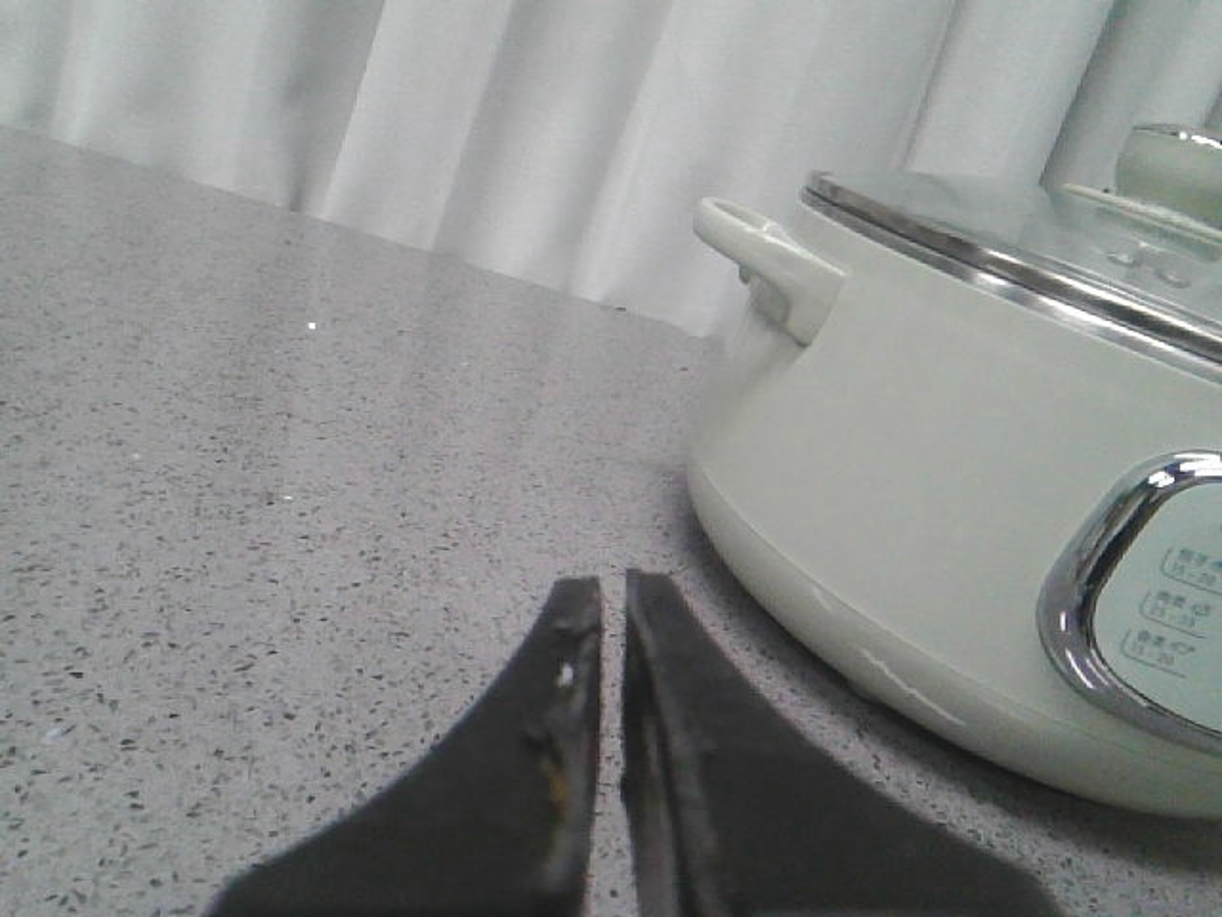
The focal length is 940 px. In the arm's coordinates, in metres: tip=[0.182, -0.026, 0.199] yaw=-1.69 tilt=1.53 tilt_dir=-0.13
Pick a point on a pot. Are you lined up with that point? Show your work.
Pot: at (957, 469)
Going straight down, the gripper lands: below the image
Gap right in the image ≈ 0.101 m
Gap up in the image ≈ 0.137 m
Image right, in the arm's axes = (cos(yaw), sin(yaw)) = (cos(-1.69), sin(-1.69)) = (-0.119, -0.993)
Image up, in the arm's axes = (-sin(yaw), cos(yaw)) = (0.993, -0.119)
Move = gap right · image right + gap up · image up = 0.101 · (-0.119, -0.993) + 0.137 · (0.993, -0.119) = (0.124, -0.117) m
Target = tip + move = (0.182, -0.026) + (0.124, -0.117) = (0.306, -0.143) m
Distance to move = √(0.124² + (-0.117)²) = 0.170 m
Lined up (within 0.02 m)? 0.170 ≥ 0.02, so no
